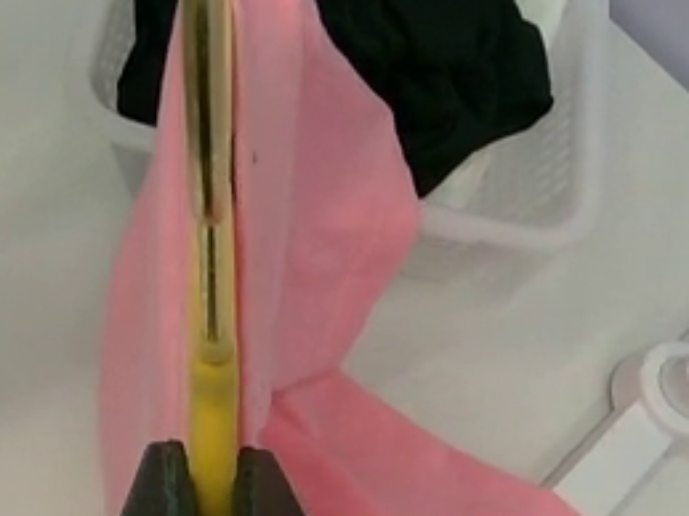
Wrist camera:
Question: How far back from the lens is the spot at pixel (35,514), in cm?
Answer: 46.5 cm

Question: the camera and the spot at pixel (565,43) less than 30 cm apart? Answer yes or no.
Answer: No

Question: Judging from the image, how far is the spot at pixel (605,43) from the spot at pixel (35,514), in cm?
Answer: 38.2 cm

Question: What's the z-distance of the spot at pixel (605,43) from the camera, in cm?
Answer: 58.1 cm

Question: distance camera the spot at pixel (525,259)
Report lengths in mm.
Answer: 622 mm

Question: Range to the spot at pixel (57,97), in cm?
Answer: 59.2 cm

